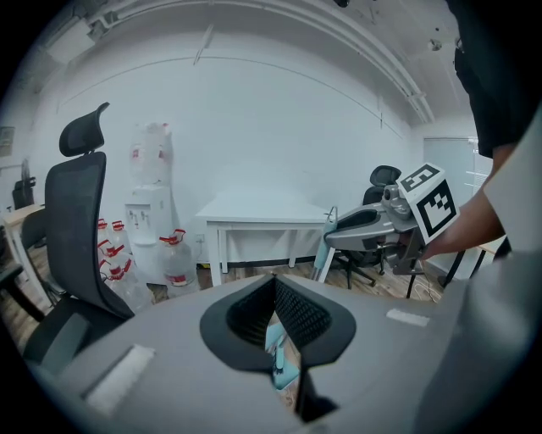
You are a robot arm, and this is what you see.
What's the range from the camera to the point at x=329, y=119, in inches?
43.7 inches
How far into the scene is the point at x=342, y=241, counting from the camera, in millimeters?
169 millimeters
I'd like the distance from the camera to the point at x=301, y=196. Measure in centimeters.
126.5 centimeters
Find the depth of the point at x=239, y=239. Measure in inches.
47.6 inches
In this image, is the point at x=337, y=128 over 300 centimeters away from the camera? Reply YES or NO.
NO
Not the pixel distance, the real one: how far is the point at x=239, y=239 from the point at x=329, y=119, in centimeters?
157.4 centimeters
